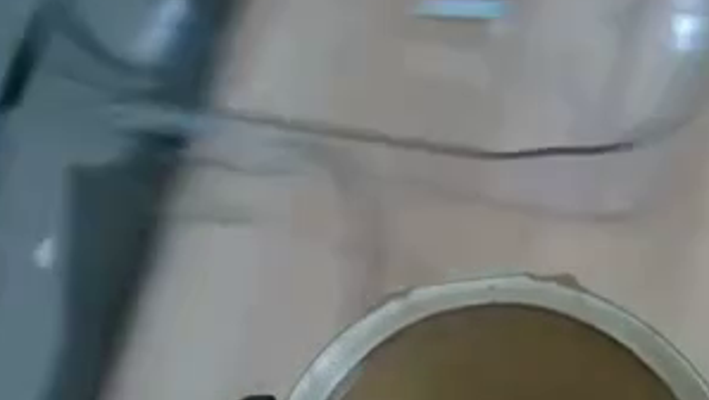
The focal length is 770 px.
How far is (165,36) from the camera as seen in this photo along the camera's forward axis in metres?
0.40

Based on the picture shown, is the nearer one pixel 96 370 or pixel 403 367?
pixel 403 367

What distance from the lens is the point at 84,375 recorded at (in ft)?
1.27

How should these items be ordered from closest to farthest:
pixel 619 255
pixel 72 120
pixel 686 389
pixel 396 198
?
pixel 686 389 < pixel 619 255 < pixel 396 198 < pixel 72 120

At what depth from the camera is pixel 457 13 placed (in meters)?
0.37

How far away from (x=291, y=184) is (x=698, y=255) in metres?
0.19

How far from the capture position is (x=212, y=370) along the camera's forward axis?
364 millimetres

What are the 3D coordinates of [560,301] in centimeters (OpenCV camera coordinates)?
(2.5, 1.2, 9.0)

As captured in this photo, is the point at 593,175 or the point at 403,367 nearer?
the point at 403,367

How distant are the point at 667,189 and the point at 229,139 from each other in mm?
211

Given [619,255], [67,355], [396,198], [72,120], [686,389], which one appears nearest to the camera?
[686,389]

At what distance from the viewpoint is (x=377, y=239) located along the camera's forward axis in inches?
13.84

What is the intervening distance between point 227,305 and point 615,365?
0.987 feet

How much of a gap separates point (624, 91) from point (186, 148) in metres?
0.21

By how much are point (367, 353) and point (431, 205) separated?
25.6 cm

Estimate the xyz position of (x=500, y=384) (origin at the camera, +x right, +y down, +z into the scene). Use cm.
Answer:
(1.7, 2.2, 8.9)

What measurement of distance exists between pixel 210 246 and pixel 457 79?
0.472ft

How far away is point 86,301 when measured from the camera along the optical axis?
390 millimetres

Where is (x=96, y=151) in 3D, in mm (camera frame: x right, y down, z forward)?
(-132, -24, 414)

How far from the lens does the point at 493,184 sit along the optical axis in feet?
1.11

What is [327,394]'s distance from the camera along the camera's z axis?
9.2 centimetres

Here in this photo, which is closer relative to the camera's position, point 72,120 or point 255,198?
point 255,198

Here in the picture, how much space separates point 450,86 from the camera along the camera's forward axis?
359 millimetres
